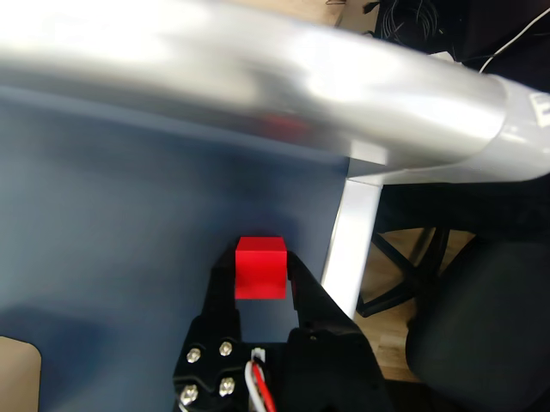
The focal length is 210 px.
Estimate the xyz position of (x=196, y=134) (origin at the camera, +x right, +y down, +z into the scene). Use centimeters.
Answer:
(-5.6, -5.5, 16.2)

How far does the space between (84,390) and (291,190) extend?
214mm

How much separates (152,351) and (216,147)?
0.164 meters

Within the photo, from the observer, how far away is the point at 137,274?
0.159 meters

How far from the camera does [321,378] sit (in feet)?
0.222

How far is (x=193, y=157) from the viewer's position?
16.3cm

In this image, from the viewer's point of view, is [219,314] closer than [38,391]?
Yes

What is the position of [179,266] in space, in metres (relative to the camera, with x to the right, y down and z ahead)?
(-0.068, 0.046, 0.161)

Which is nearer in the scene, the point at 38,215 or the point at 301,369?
the point at 301,369

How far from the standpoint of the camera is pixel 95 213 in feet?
0.514

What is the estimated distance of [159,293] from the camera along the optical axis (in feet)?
0.525

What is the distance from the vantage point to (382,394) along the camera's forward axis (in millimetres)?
64

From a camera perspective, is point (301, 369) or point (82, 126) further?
point (82, 126)

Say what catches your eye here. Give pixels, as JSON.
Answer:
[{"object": "small red cube", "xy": [260, 267]}]

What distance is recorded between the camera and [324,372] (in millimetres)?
69

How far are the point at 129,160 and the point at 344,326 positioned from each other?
0.174m

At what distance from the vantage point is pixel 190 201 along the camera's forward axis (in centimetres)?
16.2

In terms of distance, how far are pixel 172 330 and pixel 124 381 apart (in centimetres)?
5.0
